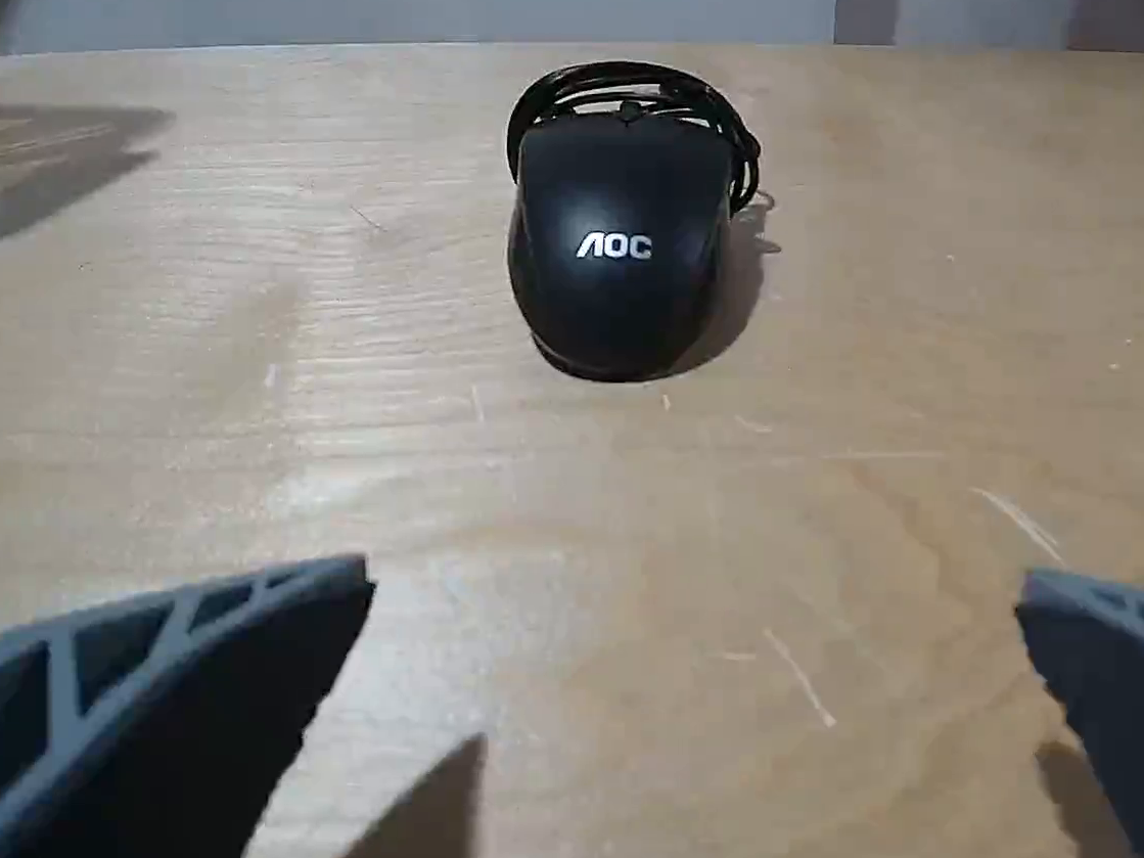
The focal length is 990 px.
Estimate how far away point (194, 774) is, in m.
0.08
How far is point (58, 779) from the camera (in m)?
0.07
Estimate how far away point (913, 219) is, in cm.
33.4
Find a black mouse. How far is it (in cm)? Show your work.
Location: (629, 159)
Edges: (511, 220), (729, 220)
Span in the image = 729 - 511 = 218 px
Real span ≈ 5.3 cm
Distance = focal length × real span / span in the image = 990 × 5.3 / 218 = 24.1 cm
